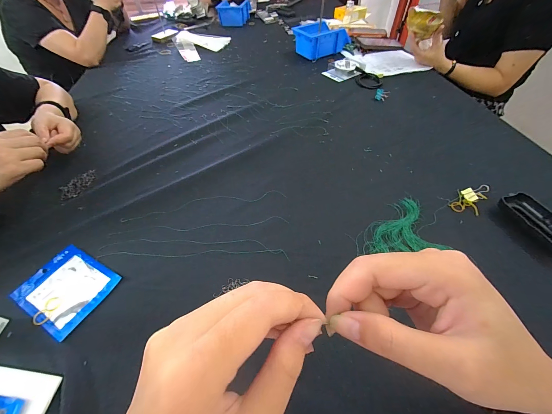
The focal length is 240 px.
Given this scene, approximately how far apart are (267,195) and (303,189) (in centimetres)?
7.0

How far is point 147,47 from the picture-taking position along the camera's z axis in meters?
1.00

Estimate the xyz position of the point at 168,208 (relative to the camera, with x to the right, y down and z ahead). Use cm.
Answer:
(-20.2, 0.2, 44.7)

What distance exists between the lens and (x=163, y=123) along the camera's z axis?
2.057 feet

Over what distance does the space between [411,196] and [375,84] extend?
0.42 m

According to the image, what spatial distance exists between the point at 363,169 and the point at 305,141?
14.5 cm

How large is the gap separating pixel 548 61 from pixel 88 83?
1.75m

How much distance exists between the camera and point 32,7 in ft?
2.85

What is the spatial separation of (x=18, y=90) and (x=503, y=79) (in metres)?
1.34

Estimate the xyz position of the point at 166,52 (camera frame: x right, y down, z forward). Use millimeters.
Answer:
(-438, -616, 948)

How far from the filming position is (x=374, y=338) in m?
0.11

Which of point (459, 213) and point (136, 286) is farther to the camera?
point (459, 213)

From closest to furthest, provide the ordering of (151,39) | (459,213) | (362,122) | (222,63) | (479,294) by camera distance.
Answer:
(479,294)
(459,213)
(362,122)
(222,63)
(151,39)

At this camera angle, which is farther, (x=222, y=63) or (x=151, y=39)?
(x=151, y=39)

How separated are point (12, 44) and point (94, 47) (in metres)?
0.32

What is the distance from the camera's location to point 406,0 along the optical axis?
1.79m

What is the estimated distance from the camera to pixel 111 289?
1.147 feet

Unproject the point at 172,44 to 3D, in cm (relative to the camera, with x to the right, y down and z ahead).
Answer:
(-42.8, -67.3, 98.1)

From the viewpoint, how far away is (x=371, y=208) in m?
0.43

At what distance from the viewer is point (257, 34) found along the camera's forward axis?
3.379ft

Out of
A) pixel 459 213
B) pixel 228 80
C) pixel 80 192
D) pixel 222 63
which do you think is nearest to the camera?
pixel 459 213

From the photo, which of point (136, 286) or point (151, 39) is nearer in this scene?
point (136, 286)

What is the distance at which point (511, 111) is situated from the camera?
3.551 ft
